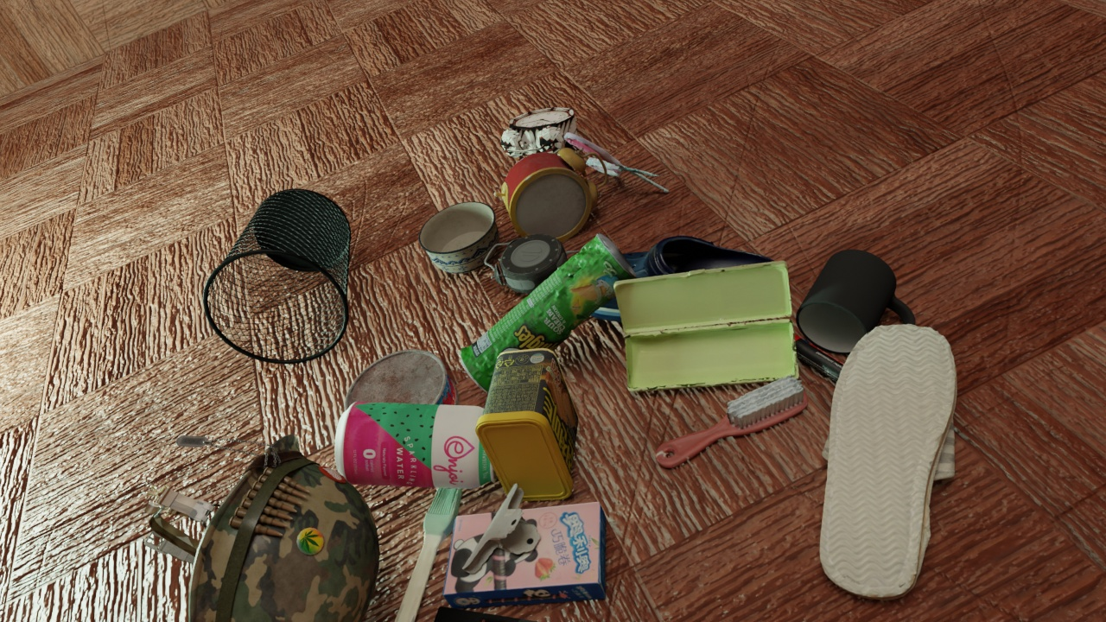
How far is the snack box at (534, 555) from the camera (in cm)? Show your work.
Edge pixels: (448, 562), (605, 550)
Actual size parallel to the image plane ≈ 15.3 cm
Apparent size = √((605 - 448)² + (562 - 550)²) = 157 px
Focal length ≈ 790 px
Distance from the camera = focal length × actual size / apparent size = 790 × 15.3 / 157 = 77.0 cm
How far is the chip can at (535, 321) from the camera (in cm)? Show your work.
Edge pixels: (472, 378), (620, 253)
Actual size parallel to the image plane ≈ 22.6 cm
Apparent size = √((620 - 472)² + (378 - 253)²) = 194 px
Distance from the camera = focal length × actual size / apparent size = 790 × 22.6 / 194 = 92.0 cm
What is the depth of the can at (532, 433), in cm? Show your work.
Edge pixels: (539, 347), (528, 500)
Actual size parallel to the image plane ≈ 15.9 cm
Apparent size = √((539 - 528)² + (500 - 347)²) = 153 px
Distance from the camera = focal length × actual size / apparent size = 790 × 15.9 / 153 = 82.1 cm
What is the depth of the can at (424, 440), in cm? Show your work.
Edge pixels: (335, 450), (487, 455)
Actual size parallel to the image plane ≈ 16.4 cm
Apparent size = √((487 - 335)² + (455 - 450)²) = 152 px
Distance from the camera = focal length × actual size / apparent size = 790 × 16.4 / 152 = 85.2 cm
